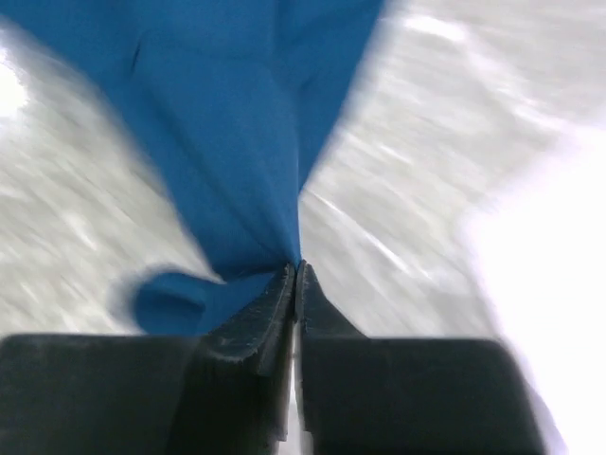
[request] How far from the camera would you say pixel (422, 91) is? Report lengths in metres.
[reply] 0.306 m
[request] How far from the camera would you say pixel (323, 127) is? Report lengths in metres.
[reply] 0.284 m
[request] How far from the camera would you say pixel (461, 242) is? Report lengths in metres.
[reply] 0.359 m
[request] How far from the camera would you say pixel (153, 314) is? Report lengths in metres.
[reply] 0.265 m
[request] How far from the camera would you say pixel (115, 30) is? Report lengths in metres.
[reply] 0.222 m
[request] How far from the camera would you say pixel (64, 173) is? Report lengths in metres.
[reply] 0.231 m
